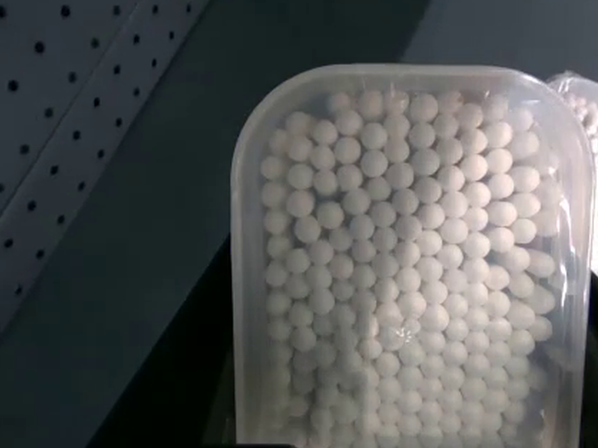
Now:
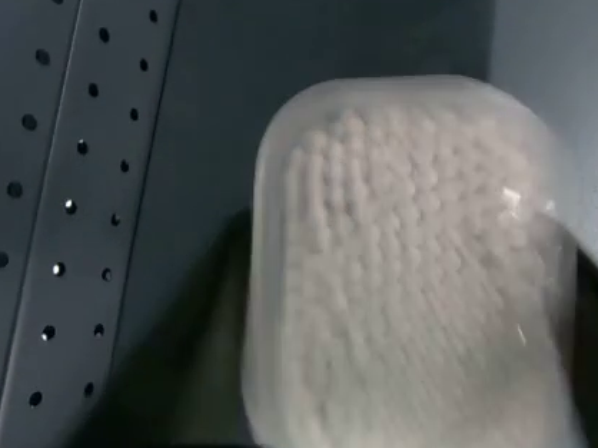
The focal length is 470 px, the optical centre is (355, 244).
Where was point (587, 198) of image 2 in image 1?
hidden
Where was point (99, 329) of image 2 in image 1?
[100, 154]
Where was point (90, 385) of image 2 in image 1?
[83, 185]
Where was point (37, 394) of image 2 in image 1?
[55, 169]
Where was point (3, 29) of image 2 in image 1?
out of view
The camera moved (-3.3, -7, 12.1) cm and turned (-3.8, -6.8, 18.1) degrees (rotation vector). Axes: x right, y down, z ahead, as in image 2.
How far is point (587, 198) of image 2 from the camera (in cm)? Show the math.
In image 1: hidden, so can't triangulate
Estimated depth ≈ 17.2 cm
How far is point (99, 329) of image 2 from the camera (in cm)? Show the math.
In image 1: (100, 154)
Lens distortion: small
With the camera's turn undone = (100, 154) rotated by (3.8, 6.8, -18.1) degrees = (147, 200)
Parallax in y = 200 − 329 = -129 px
Pixels from centre = 200 − 244 = -44 px
Depth = (focal length × move down − pixels from centre × move ahead) / parallax = (470 × (-7) − (-44) × 12.1) / (-129) = (-3290 − (-532.4)) / (-129) = -2757.6 / (-129) = 21.4 cm
